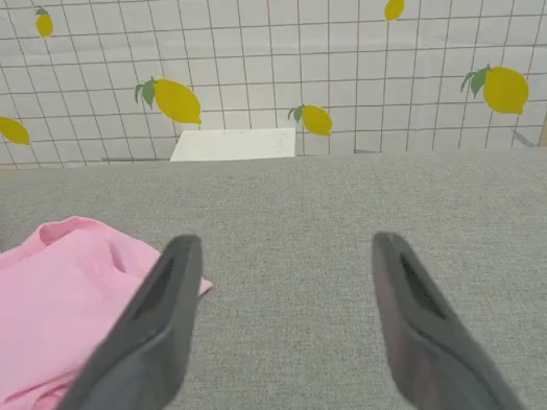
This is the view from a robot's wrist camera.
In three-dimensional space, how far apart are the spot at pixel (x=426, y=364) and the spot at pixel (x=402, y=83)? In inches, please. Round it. 35
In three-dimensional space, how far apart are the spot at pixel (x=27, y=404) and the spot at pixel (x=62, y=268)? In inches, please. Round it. 4
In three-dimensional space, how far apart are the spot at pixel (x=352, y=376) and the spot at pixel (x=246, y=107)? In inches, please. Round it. 29
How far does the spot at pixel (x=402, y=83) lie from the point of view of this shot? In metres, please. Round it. 0.90
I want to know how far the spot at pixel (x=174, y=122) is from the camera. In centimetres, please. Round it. 97
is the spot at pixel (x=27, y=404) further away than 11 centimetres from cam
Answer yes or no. Yes
